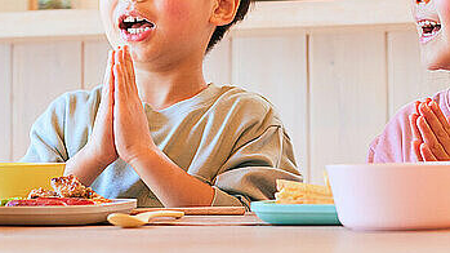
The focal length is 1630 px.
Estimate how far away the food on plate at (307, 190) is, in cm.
118.0
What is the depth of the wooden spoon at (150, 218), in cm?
116.3
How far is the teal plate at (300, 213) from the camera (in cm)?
115.3
